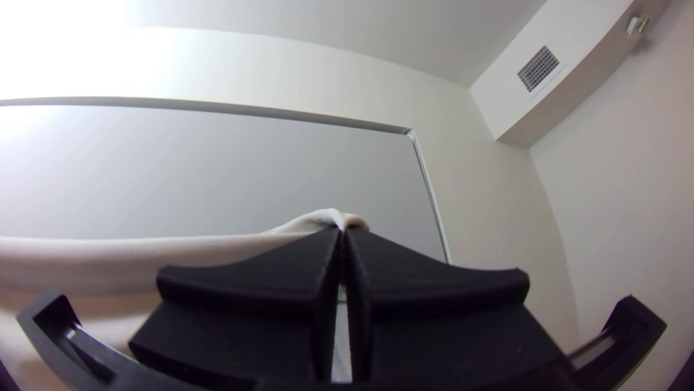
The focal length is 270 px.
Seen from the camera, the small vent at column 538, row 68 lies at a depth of 97.4 cm.
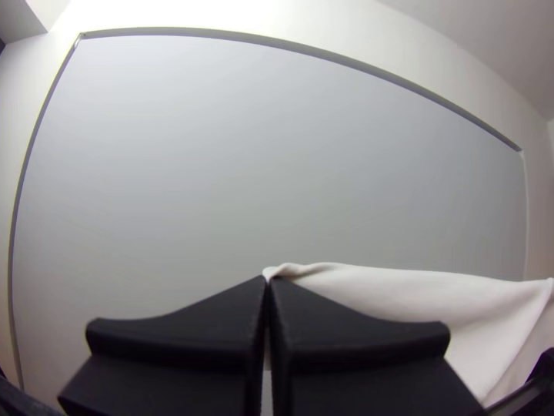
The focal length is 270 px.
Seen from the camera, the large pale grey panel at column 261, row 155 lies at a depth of 59.8 cm.
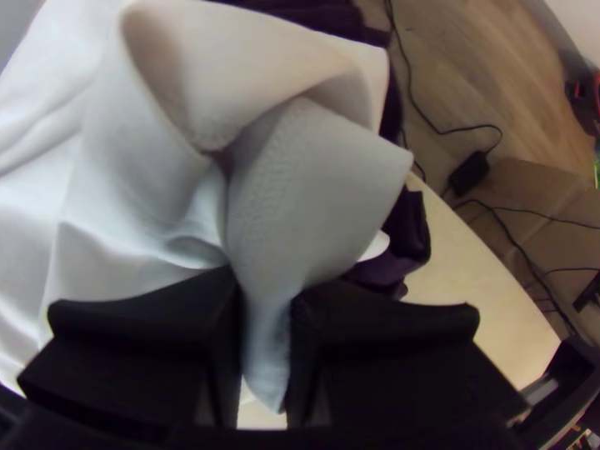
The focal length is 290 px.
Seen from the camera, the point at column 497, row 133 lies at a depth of 92.3 cm.
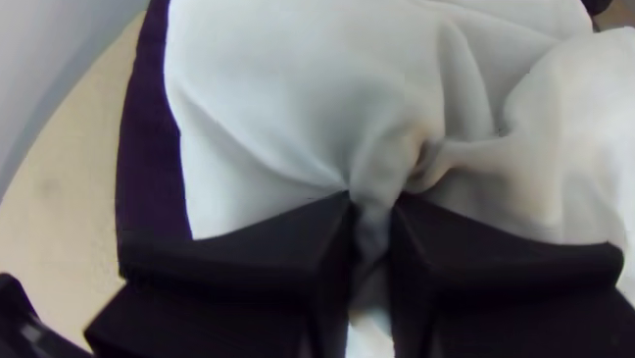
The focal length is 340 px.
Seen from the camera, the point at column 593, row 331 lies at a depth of 3.1 cm.
